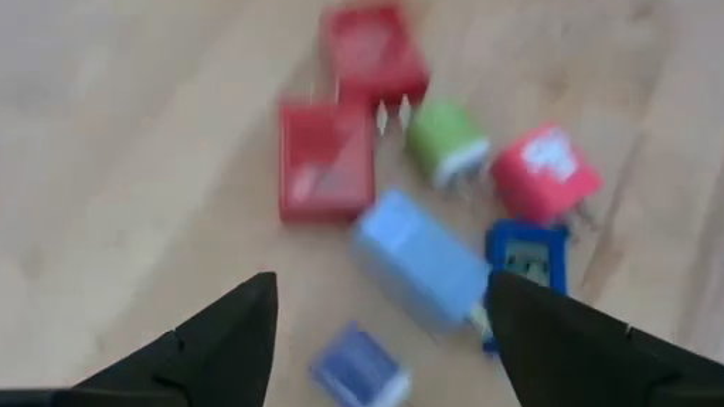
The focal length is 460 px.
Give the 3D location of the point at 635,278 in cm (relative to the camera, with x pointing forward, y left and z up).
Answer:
(23.7, -13.8, -3.8)

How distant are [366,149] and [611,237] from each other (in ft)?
0.451

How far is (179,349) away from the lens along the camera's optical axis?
0.219 feet

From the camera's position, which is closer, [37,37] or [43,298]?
[43,298]

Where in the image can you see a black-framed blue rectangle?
(526, 253)

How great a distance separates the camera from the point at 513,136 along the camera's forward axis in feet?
0.847

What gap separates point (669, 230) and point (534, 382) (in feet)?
0.681

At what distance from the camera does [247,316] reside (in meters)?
0.080

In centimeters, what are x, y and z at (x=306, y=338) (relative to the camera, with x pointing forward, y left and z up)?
(21.3, 2.6, -6.3)

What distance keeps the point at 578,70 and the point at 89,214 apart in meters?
0.283

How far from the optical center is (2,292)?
205 mm

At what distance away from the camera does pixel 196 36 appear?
0.262 metres

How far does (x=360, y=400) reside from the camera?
0.172 metres

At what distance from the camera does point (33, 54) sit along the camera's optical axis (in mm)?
248

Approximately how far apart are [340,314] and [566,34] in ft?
0.709

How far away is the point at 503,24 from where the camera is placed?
284mm

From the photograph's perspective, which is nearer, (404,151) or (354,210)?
(354,210)
